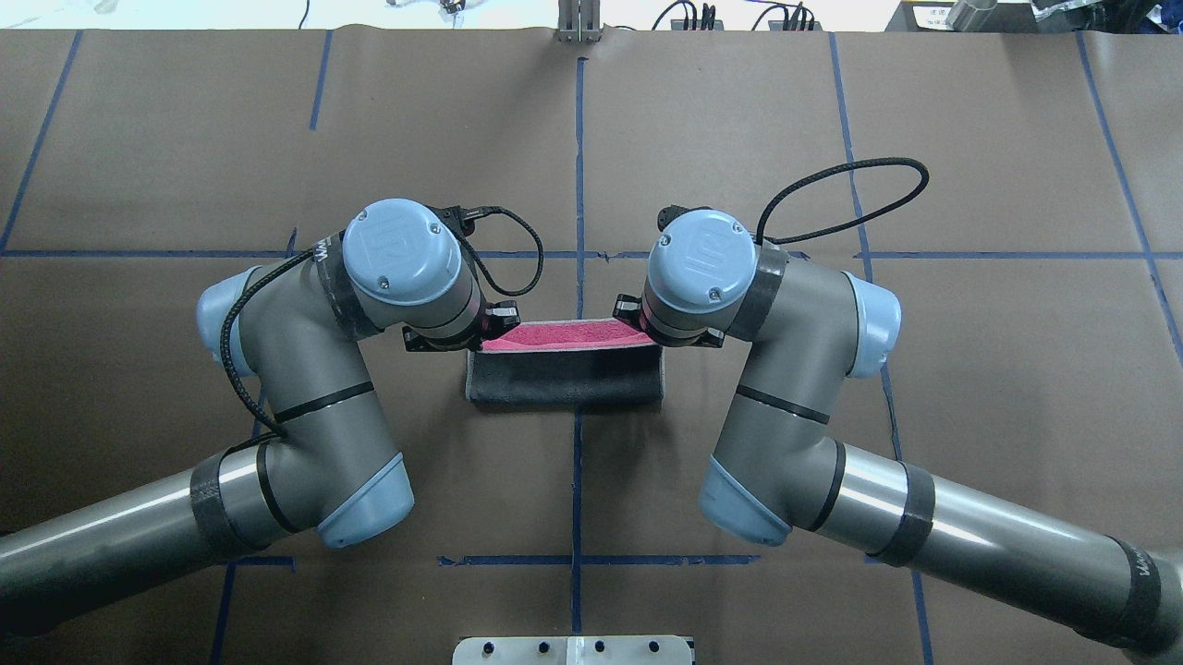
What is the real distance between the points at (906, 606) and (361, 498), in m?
0.62
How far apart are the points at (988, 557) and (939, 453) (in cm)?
36.3
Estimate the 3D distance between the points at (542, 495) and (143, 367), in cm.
53.9
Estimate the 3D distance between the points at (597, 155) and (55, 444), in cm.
79.1
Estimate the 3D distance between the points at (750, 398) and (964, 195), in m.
0.65
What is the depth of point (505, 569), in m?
0.75
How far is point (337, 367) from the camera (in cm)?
48.3
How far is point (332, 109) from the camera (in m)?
0.98
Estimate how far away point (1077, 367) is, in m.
0.85
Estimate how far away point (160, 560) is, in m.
0.46
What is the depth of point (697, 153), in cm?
96.0
